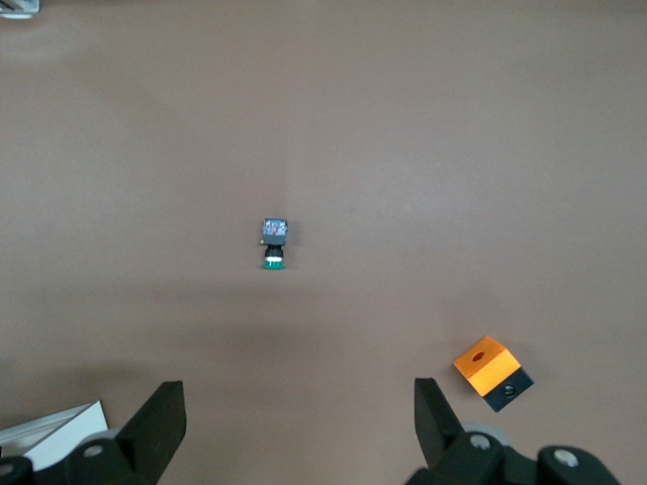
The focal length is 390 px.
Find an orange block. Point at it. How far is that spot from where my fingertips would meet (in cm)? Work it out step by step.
Where the fingertips would meet: pixel (300, 386), depth ≈ 16.4 cm
Orange block: pixel (488, 363), depth ≈ 55.6 cm
Forward = object depth − fingertip depth = 55.6 − 16.4 = 39.2 cm
Right of the fingertips ≈ 24.4 cm
Down from the fingertips ≈ 11.1 cm
Straight-line distance = √(forward² + right² + down²) = √(39.2² + 24.4² + 11.1²) = 47.5 cm
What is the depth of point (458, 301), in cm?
62.6
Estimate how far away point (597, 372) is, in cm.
62.2
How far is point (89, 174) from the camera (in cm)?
63.8
